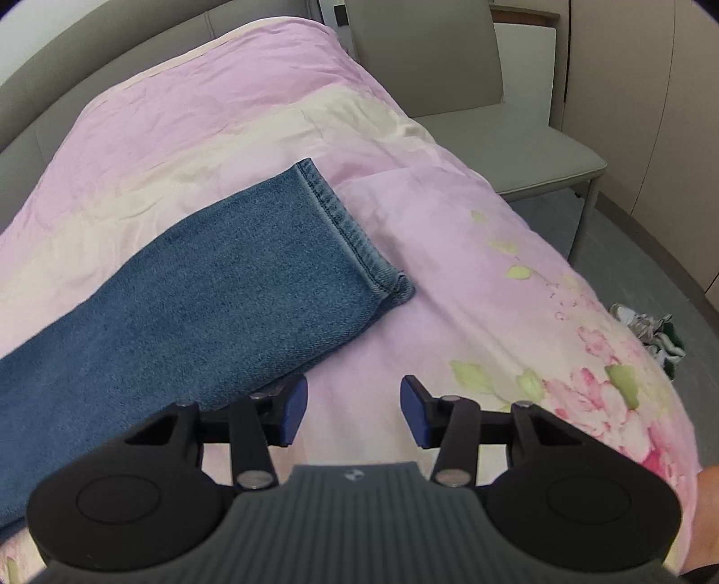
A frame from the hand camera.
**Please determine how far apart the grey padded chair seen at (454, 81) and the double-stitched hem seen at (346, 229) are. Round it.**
75cm

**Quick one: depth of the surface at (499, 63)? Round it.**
68cm

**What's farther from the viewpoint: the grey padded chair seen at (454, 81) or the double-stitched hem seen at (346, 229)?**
the grey padded chair

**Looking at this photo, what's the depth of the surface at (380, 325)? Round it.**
21cm

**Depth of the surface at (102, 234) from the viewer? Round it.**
36cm

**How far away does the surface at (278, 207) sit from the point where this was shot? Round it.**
27cm

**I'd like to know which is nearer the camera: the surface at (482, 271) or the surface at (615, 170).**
the surface at (482, 271)

